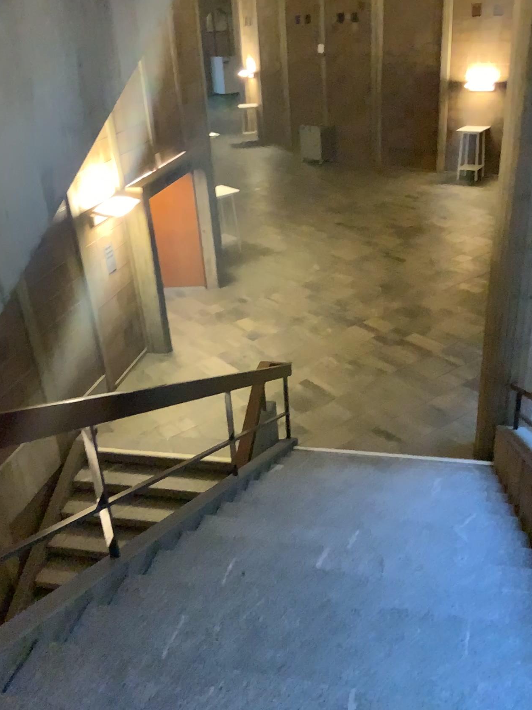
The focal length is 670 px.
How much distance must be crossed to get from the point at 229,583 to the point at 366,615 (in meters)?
0.65

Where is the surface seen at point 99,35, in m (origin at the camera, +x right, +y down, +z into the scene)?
(-0.77, -1.48, 3.16)

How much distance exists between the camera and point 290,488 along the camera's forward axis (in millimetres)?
4875

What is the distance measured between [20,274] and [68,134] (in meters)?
0.70

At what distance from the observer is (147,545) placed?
3.40 m

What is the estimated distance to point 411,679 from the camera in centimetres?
223

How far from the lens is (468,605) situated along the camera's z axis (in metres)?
2.88

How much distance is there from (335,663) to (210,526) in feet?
5.64

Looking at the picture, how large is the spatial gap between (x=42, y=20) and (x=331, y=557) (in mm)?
2747

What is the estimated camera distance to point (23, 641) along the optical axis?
2293 millimetres

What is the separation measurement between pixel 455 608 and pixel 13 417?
195 cm

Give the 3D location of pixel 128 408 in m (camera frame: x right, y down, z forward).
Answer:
(-0.60, 0.23, 2.94)

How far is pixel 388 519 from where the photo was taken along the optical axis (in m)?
4.18

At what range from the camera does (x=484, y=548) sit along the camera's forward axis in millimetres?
3674

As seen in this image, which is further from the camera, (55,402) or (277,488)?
(277,488)

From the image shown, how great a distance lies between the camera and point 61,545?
2.84 meters

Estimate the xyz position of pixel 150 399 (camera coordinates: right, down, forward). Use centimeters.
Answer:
(-53, 20, 312)

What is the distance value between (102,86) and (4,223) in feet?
3.55

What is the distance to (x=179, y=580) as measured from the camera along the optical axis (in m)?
3.07
